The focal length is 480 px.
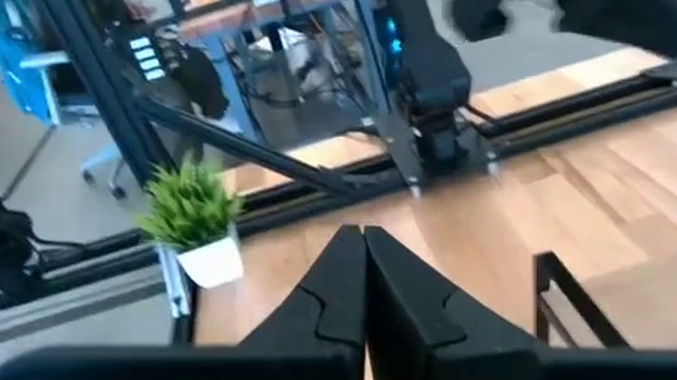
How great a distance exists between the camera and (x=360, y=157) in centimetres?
74.1

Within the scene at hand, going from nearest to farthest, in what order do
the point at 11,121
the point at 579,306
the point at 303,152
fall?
the point at 579,306, the point at 303,152, the point at 11,121

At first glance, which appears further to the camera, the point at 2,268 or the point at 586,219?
the point at 2,268

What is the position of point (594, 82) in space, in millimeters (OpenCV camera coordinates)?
(392, -165, 747)

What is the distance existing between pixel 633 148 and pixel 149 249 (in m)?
0.642

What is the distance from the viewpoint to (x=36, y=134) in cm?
360.0

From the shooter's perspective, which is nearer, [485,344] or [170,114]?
[485,344]

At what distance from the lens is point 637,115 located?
2.177 feet

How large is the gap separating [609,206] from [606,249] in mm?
68

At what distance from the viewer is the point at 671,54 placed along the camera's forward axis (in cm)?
24.7

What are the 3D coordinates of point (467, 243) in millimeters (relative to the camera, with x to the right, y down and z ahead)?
(145, 60, 557)

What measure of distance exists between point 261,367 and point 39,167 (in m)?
3.646

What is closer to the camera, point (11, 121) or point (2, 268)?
point (2, 268)

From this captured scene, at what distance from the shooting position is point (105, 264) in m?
0.665

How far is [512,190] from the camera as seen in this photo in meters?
0.610

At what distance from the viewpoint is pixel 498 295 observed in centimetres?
49.1

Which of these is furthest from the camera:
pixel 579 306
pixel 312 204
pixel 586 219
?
pixel 312 204

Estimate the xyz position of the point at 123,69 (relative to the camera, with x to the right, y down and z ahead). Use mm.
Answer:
(-237, -133, 517)

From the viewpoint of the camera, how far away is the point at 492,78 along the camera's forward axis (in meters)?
2.622

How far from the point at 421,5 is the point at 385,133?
0.219 m

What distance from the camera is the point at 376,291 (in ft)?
0.281

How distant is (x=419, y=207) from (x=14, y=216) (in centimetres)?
53.9

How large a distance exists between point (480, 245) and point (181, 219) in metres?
0.332
